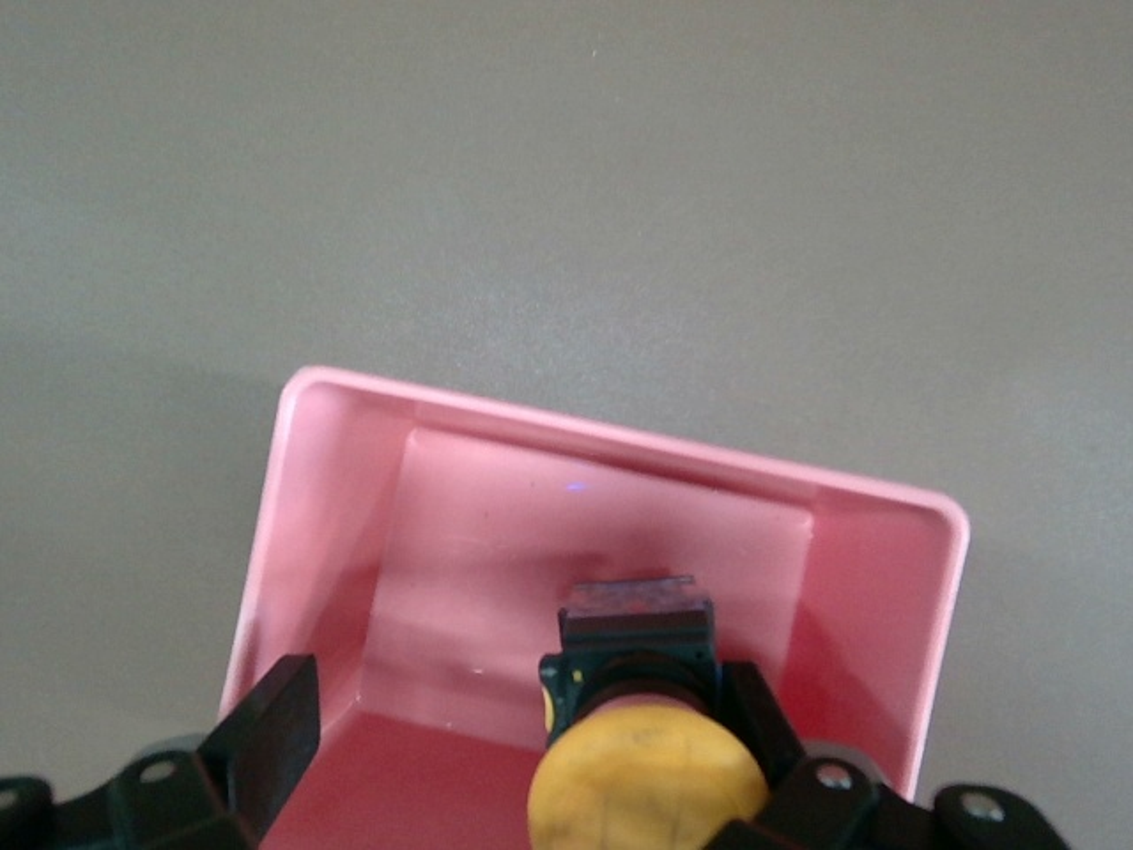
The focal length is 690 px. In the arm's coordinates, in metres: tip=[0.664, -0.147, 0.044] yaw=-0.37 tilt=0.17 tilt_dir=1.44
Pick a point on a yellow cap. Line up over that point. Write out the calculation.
Yellow cap: at (639, 778)
Spot straight below the gripper: (540, 631)
Gap right in the picture ≈ 0.023 m
Gap up in the picture ≈ 0.000 m
Picture right, in the arm's axes = (cos(yaw), sin(yaw)) = (cos(-0.37), sin(-0.37)) = (0.932, -0.362)
Picture up, in the arm's axes = (-sin(yaw), cos(yaw)) = (0.362, 0.932)
Move = gap right * picture right + gap up * picture up = 0.023 * (0.932, -0.362) + 0.000 * (0.362, 0.932) = (0.021, -0.008) m
New position = tip + move = (0.664, -0.147) + (0.021, -0.008) = (0.685, -0.155) m
Length of the move = sqrt(0.021^2 + (-0.008)^2) = 0.022 m
Lined up already (within 0.02 m)? 0.022 >= 0.02, so no
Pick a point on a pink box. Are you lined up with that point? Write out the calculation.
Pink box: at (434, 521)
Spot straight below the gripper: (540, 631)
Gap right in the picture ≈ -0.031 m
Gap up in the picture ≈ 0.034 m
Picture right, in the arm's axes = (cos(yaw), sin(yaw)) = (cos(-0.37), sin(-0.37)) = (0.932, -0.362)
Picture up, in the arm's axes = (-sin(yaw), cos(yaw)) = (0.362, 0.932)
Move = gap right * picture right + gap up * picture up = -0.031 * (0.932, -0.362) + 0.034 * (0.362, 0.932) = (-0.017, 0.043) m
New position = tip + move = (0.664, -0.147) + (-0.017, 0.043) = (0.647, -0.104) m
Length of the move = sqrt((-0.017)^2 + 0.043^2) = 0.046 m
Lined up (within 0.02 m)? 0.046 >= 0.02, so no
